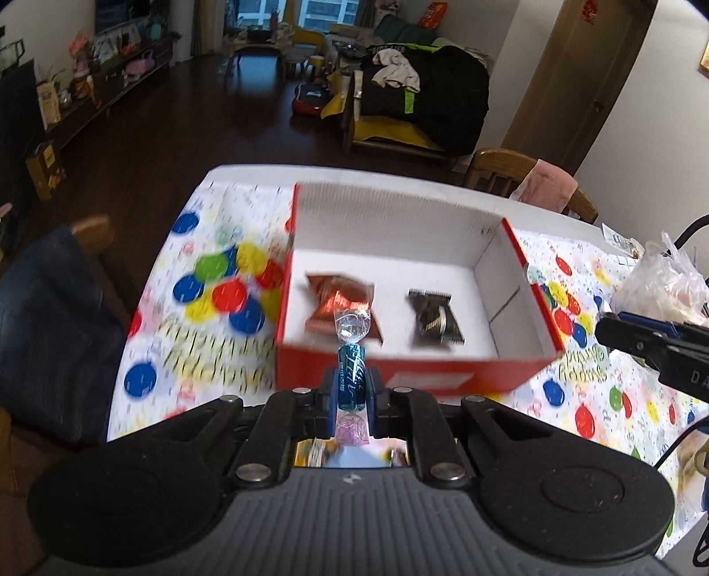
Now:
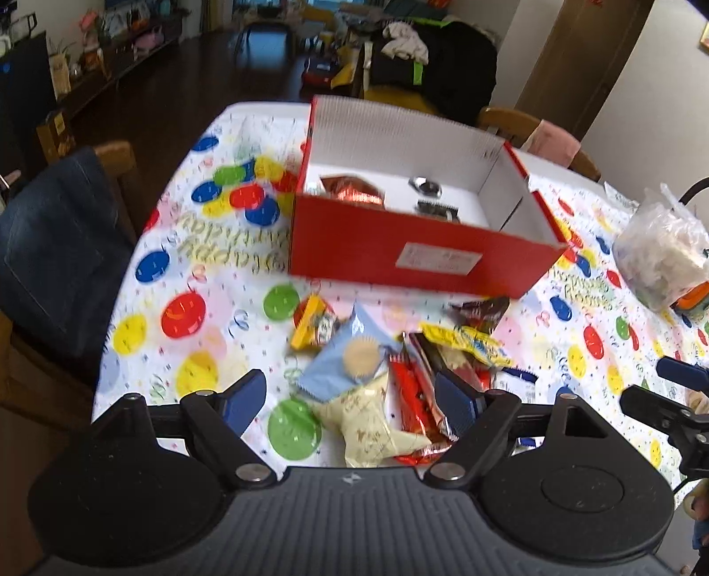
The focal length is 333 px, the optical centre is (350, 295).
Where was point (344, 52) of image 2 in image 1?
[335, 79]
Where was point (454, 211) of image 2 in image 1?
[447, 299]
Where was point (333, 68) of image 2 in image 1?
[324, 95]
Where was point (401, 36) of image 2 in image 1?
[392, 64]
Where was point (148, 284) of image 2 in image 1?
[138, 400]
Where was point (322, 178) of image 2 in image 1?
[309, 275]
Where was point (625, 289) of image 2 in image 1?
[622, 351]
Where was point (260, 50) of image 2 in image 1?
[250, 75]
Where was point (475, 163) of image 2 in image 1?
[470, 240]
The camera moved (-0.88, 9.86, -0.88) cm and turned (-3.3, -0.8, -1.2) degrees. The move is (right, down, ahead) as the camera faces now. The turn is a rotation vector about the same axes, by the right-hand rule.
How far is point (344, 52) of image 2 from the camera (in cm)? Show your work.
In image 1: (335, 79)
Lens distortion: too large to triangulate
Depth by eye ≈ 194.1 cm
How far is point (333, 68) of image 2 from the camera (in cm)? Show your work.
In image 1: (324, 95)
Lens distortion: too large to triangulate
Depth by eye ≈ 230.7 cm
